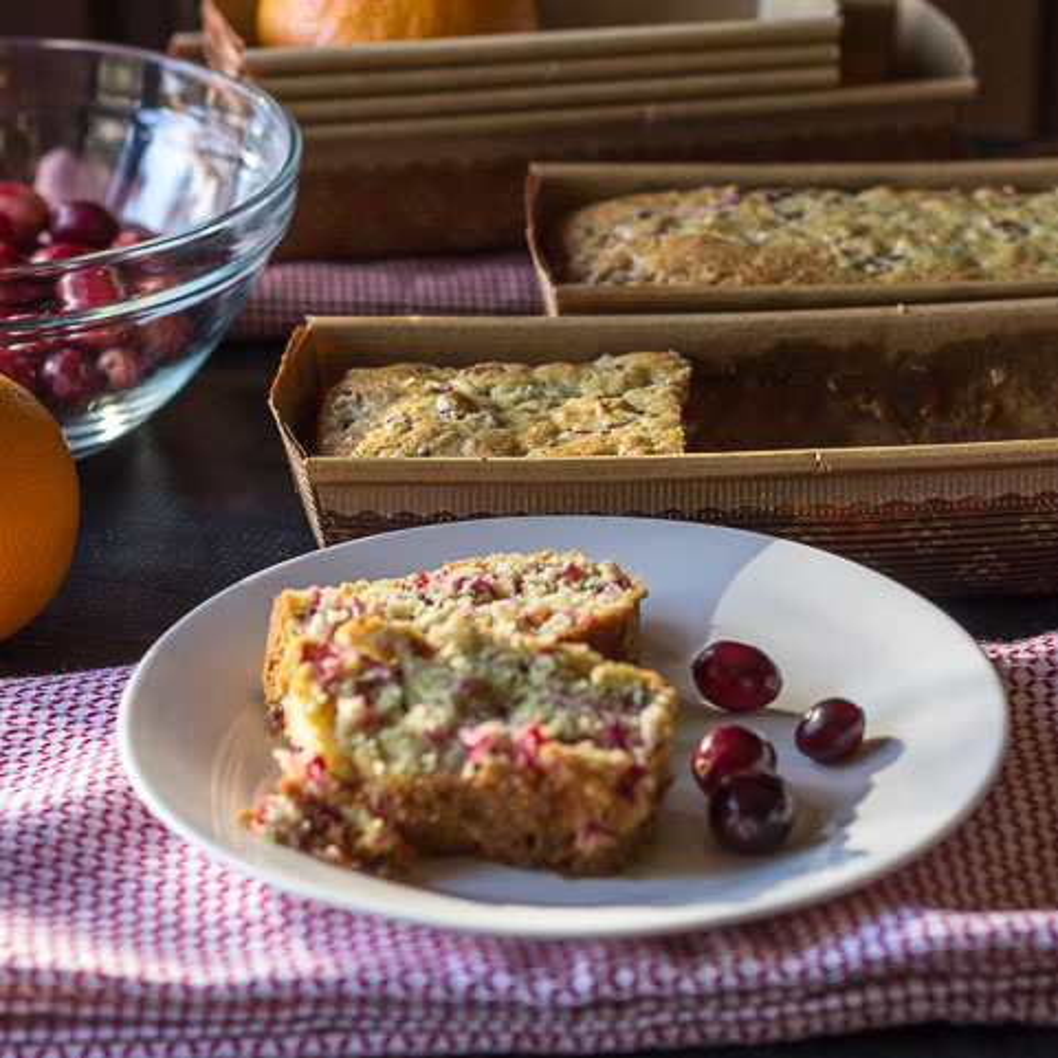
check: width of the fresh cranberry at pixel (751,812) < 4 cm?
Yes.

The fresh cranberry at pixel (751,812) is how far from the camera? Round it.
51 cm.

